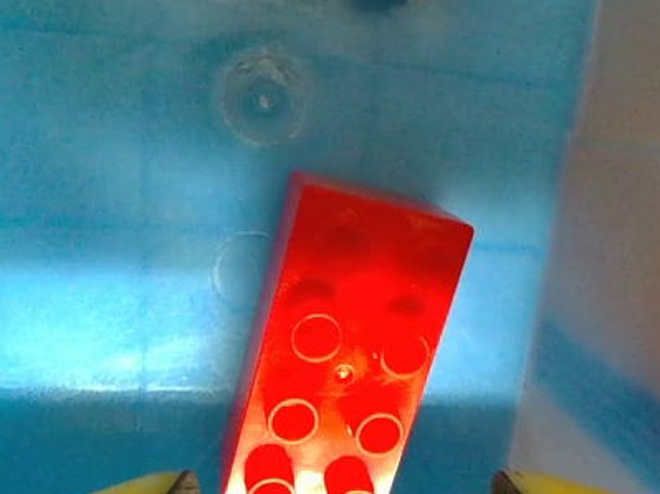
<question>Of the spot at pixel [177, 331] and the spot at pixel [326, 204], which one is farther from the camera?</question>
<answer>The spot at pixel [177, 331].</answer>
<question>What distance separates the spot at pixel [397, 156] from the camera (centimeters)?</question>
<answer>12.8 centimetres.</answer>
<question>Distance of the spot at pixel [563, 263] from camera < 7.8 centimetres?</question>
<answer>No.</answer>
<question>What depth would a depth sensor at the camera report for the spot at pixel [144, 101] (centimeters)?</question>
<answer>11.7 centimetres.</answer>
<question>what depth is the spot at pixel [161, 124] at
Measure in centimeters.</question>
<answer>11.9 centimetres.</answer>
